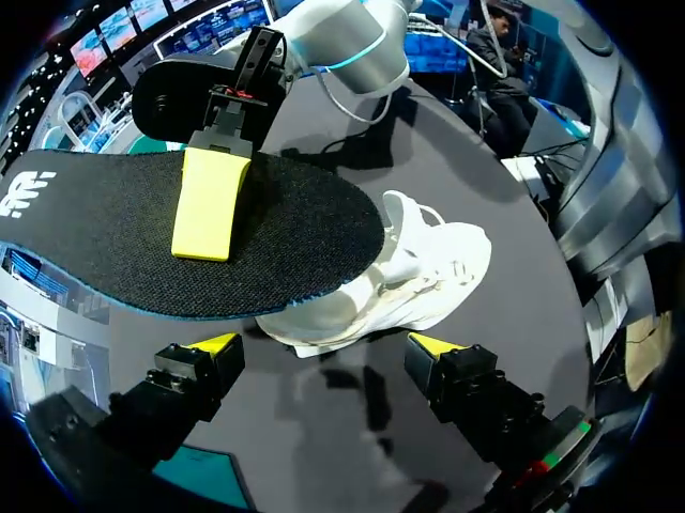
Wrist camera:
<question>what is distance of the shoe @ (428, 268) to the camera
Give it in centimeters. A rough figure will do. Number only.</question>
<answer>19</answer>
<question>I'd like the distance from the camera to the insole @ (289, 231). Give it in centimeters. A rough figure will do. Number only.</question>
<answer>9</answer>
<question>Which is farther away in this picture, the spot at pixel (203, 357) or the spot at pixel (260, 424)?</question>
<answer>spot at pixel (260, 424)</answer>
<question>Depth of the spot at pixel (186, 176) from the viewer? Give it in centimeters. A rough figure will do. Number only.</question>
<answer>6</answer>
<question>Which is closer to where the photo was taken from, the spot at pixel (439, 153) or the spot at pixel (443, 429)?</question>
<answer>spot at pixel (443, 429)</answer>
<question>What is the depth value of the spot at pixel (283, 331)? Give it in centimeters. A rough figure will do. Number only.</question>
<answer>19</answer>
